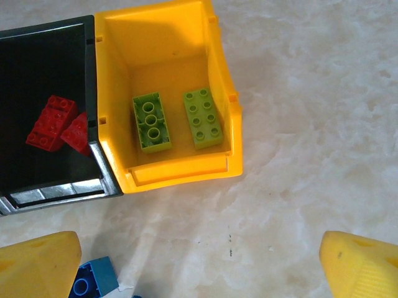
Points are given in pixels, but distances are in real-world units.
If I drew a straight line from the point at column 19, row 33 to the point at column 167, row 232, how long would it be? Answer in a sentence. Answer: I'd say 25.5cm.
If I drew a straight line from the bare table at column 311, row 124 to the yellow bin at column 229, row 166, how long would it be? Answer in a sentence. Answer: I'd say 12.0cm.
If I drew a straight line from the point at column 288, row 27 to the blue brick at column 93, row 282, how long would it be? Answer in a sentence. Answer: I'd say 37.0cm.
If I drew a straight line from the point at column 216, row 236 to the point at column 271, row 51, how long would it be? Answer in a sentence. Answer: I'd say 23.8cm.
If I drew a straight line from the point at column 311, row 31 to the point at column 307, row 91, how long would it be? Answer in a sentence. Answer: I'd say 9.0cm.
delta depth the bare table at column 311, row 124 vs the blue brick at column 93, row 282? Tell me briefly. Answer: Estimated 6.8cm.
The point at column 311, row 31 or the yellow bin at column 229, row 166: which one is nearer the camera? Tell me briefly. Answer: The yellow bin at column 229, row 166, it seems.
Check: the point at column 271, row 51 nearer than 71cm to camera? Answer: yes
